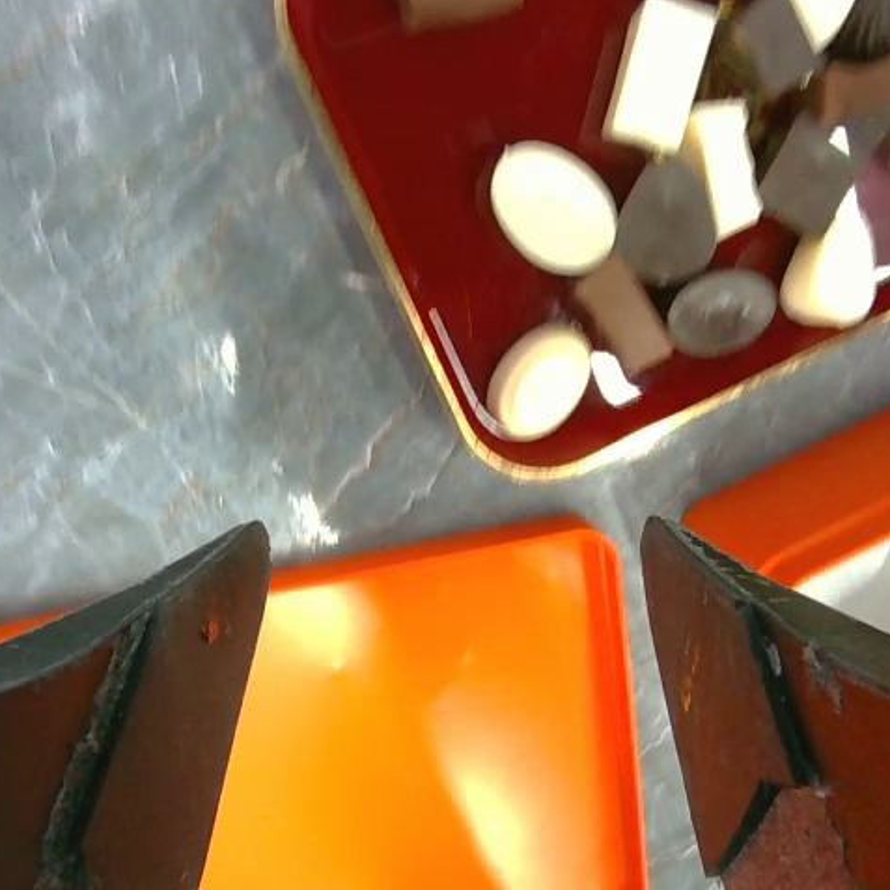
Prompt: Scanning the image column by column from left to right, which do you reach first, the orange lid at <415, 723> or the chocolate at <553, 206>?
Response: The orange lid.

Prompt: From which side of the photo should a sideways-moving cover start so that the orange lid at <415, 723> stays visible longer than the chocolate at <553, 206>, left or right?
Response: Right.

